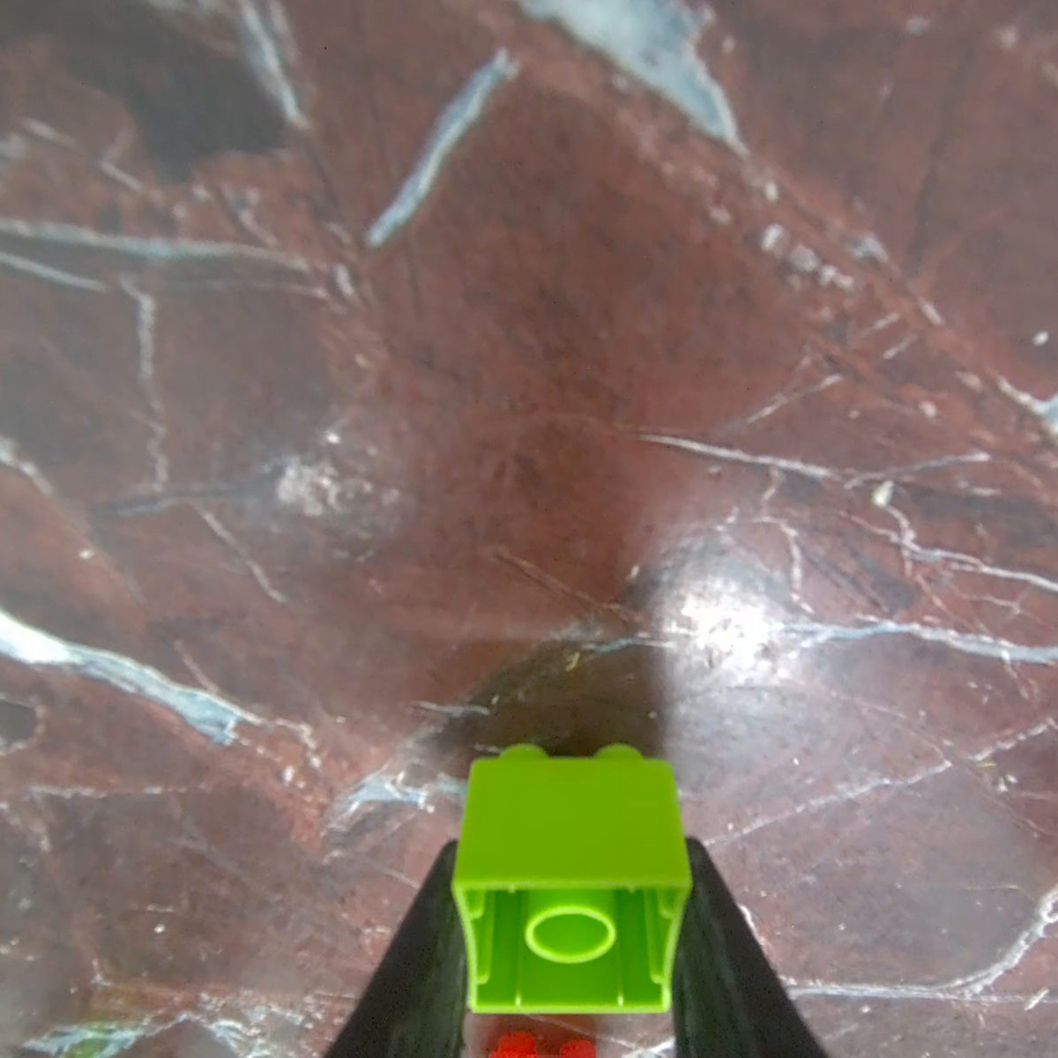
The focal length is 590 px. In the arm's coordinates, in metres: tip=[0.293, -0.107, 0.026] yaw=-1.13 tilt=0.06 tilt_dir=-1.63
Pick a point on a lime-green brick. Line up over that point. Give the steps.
Lime-green brick: at (569, 861)
Going straight down, the gripper lands at: (572, 863)
Error right in the image ≈ 0.000 m
Error up in the image ≈ 0.016 m
Image right, in the arm's axes = (cos(yaw), sin(yaw)) = (cos(-1.13), sin(-1.13)) = (0.427, -0.904)
Image up, in the arm's axes = (-sin(yaw), cos(yaw)) = (0.904, 0.427)
Move = error right · image right + error up · image up = 0.000 · (0.427, -0.904) + 0.016 · (0.904, 0.427) = (0.014, 0.007) m
New position = tip + move = (0.293, -0.107) + (0.014, 0.007) = (0.307, -0.100) m
Distance to move = √(0.014² + 0.007²) = 0.016 m
Lined up to begin with (within 0.02 m)? 0.016 < 0.02, so yes
